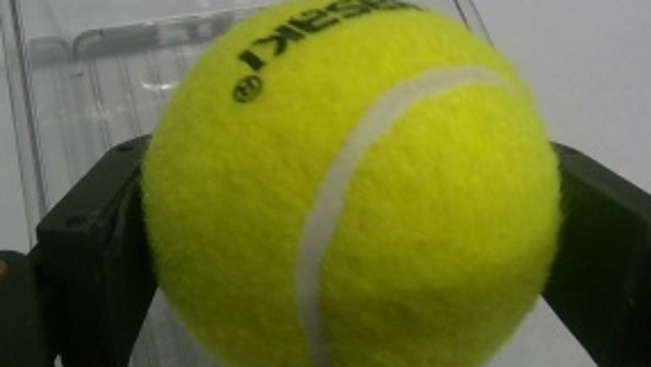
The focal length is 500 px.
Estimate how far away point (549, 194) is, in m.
0.070
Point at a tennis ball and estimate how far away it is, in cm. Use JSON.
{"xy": [351, 169], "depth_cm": 5.9}
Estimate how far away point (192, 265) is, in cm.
6.9
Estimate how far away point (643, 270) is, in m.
0.072
